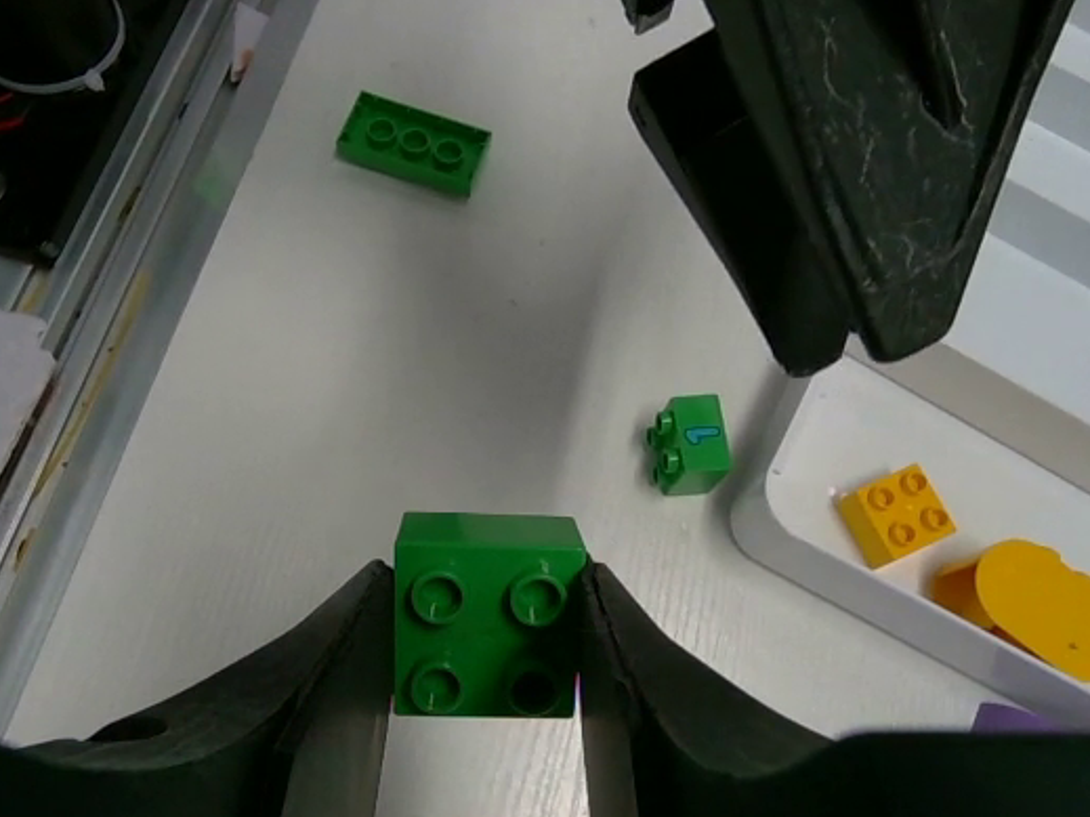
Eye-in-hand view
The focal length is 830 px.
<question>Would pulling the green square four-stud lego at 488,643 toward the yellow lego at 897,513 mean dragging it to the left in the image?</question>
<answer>no</answer>
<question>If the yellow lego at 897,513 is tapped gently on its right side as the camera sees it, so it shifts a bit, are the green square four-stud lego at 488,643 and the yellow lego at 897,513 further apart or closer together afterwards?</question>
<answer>closer together</answer>
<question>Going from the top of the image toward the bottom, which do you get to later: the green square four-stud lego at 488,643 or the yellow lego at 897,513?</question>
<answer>the green square four-stud lego</answer>
